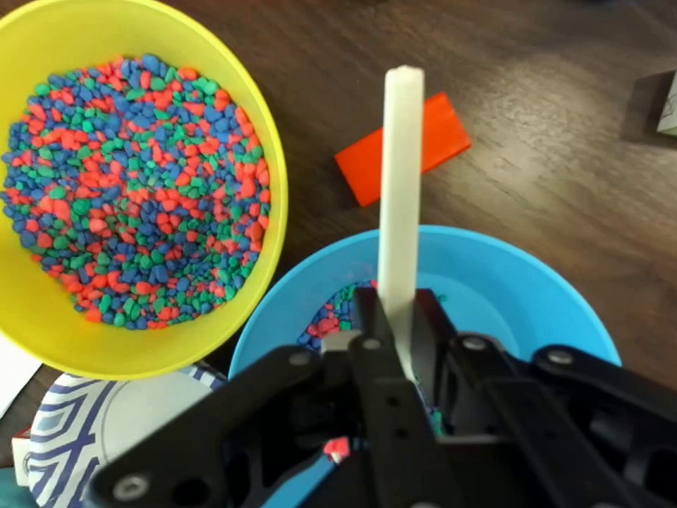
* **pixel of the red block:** (x=444, y=137)
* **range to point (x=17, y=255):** 267 millimeters
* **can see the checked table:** false
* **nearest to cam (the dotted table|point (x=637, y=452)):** not in this picture
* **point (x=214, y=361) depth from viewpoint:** 307 millimeters
